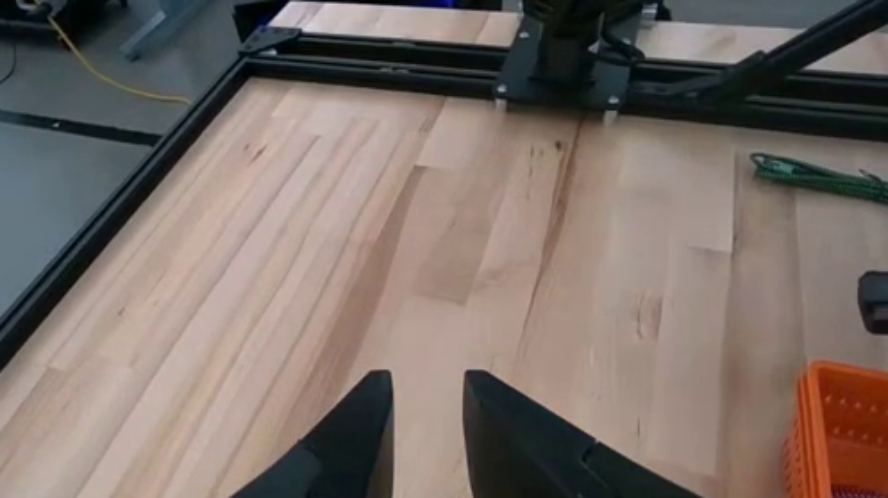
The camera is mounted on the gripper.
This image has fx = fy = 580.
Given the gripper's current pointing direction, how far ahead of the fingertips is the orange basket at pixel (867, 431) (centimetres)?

It's 19.1 cm.

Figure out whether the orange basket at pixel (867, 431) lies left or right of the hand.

I'd say right.

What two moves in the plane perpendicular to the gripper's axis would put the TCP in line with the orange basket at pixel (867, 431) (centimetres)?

Go 27.4 cm to the right and 13.0 cm down.

